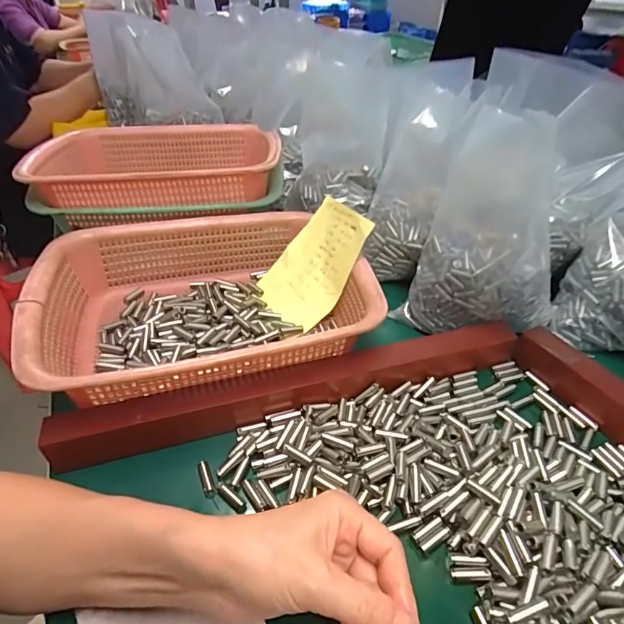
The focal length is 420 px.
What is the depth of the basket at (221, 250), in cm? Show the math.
Endpoints: (11, 349), (375, 275)
Real span ≈ 36.1 cm
Span in pixels = sqrt((375 - 11)^2 + (349 - 275)^2) = 371 px
Distance = focal length * real span / span in pixels = 420 * 36.1 / 371 = 40.9 cm
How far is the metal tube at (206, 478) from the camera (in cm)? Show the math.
Endpoints: (201, 460), (211, 496)
Real span ≈ 2.8 cm
Span in pixels = sqrt((211 - 201)^2 + (496 - 460)^2) = 37 px
Distance = focal length * real span / span in pixels = 420 * 2.8 / 37 = 31.8 cm
